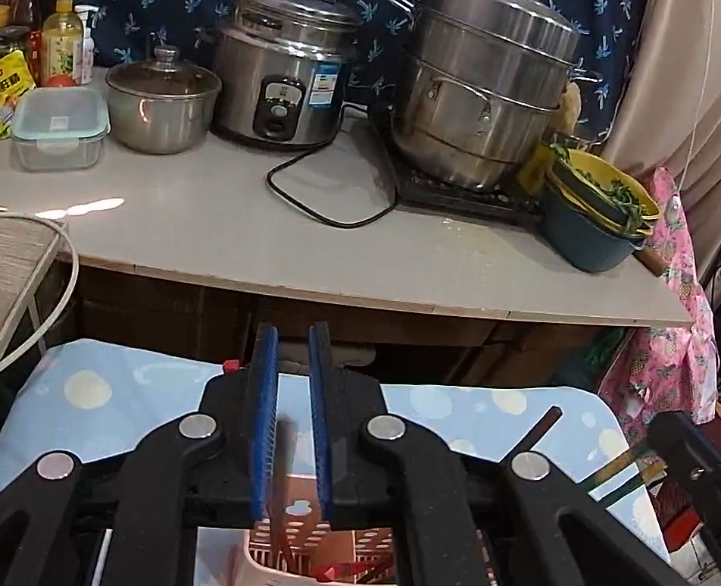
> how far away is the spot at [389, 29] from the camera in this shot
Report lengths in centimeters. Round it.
About 88 centimeters.
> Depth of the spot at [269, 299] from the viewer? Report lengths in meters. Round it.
About 0.64 meters.
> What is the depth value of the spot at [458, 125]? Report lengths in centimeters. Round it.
About 67 centimeters.
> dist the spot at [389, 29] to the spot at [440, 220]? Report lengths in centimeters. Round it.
About 46 centimeters.
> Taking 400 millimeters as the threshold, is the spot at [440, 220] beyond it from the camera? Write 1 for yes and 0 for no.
1
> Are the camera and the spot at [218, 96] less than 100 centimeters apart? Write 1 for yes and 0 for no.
1
